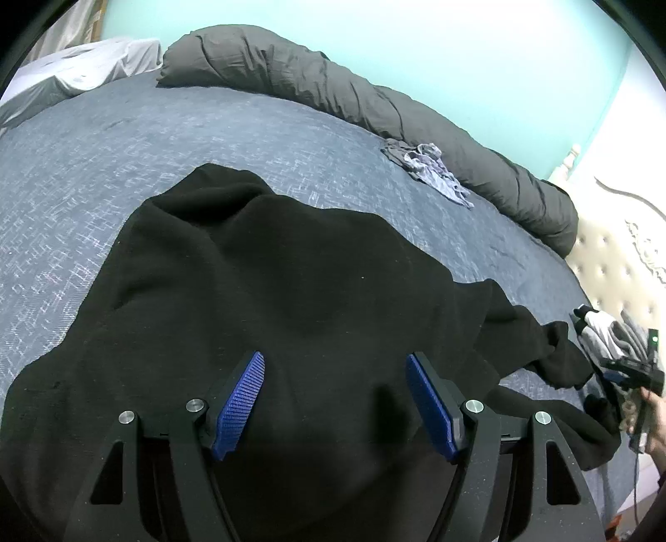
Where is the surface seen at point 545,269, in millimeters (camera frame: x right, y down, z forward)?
(717, -48, 642)

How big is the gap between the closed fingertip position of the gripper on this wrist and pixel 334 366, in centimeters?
1.4

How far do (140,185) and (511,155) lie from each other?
4.468 ft

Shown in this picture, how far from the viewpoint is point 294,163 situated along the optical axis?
352mm

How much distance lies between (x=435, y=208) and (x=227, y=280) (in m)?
0.468

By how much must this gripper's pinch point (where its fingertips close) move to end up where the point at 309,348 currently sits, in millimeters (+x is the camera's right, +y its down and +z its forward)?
(-13, 1, 10)

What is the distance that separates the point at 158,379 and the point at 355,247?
149 millimetres

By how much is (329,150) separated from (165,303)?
425 mm

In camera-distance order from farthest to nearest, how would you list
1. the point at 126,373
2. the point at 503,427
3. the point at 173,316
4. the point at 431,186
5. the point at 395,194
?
1. the point at 431,186
2. the point at 395,194
3. the point at 173,316
4. the point at 126,373
5. the point at 503,427

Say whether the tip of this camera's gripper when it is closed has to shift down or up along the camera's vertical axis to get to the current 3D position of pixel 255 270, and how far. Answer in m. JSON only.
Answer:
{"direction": "up", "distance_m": 0.043}

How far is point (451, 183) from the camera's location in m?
0.638

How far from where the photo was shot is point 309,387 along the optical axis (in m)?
0.126

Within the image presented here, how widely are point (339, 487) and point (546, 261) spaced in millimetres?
1007

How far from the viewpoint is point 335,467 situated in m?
0.106

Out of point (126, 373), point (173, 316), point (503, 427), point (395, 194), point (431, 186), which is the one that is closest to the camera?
point (503, 427)

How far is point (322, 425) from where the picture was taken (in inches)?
4.58

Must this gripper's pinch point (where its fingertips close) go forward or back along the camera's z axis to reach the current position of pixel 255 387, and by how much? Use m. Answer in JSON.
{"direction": "back", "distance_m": 0.026}

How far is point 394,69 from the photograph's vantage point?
726 mm

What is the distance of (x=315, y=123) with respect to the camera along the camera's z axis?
541mm

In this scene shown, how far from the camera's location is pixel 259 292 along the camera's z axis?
0.485 feet

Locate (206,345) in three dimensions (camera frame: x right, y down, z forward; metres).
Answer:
(-0.067, 0.033, 0.122)

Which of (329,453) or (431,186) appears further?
(431,186)

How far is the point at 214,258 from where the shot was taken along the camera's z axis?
142 millimetres

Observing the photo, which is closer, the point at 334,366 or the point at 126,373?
the point at 126,373

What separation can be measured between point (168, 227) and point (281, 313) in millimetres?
92

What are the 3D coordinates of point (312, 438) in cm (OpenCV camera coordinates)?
(-1.0, 7.6, 11.1)

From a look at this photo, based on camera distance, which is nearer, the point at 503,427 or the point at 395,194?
the point at 503,427
